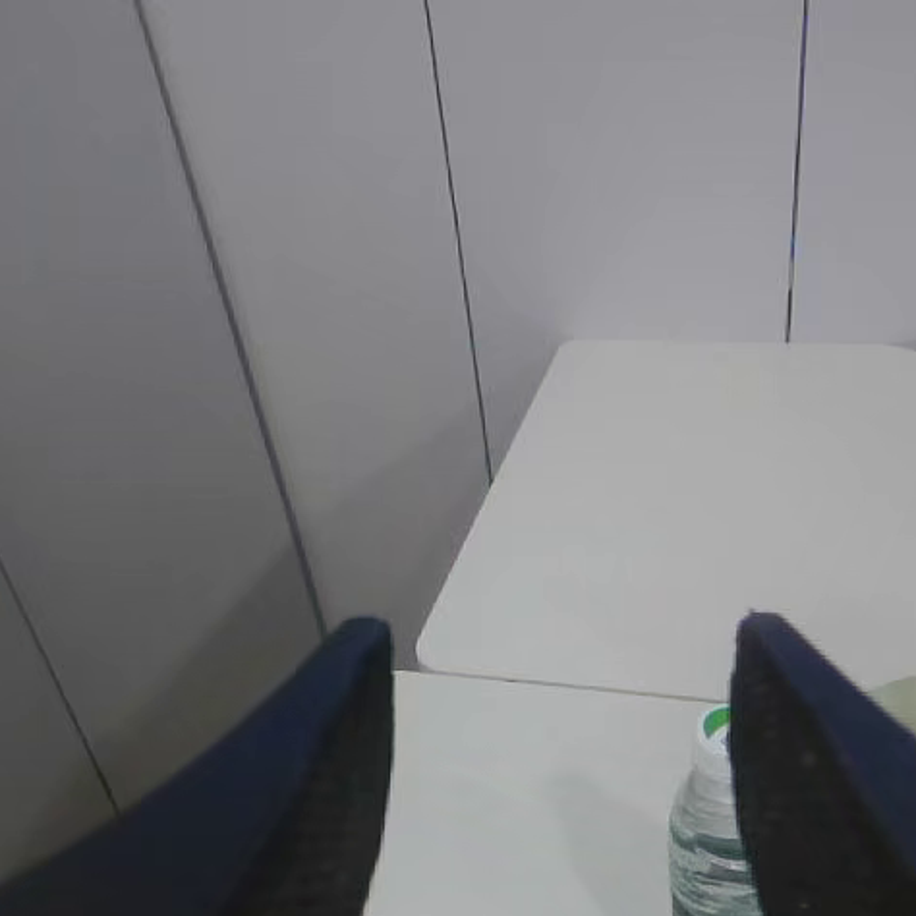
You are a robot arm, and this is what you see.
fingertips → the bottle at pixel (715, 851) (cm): 34.1
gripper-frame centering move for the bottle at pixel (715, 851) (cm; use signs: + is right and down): (7.1, 24.8)
